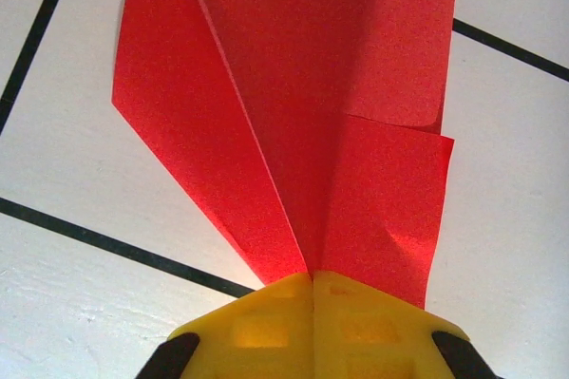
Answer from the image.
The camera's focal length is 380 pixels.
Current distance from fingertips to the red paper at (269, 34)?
Approx. 72 millimetres
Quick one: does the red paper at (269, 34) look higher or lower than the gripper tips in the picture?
Higher
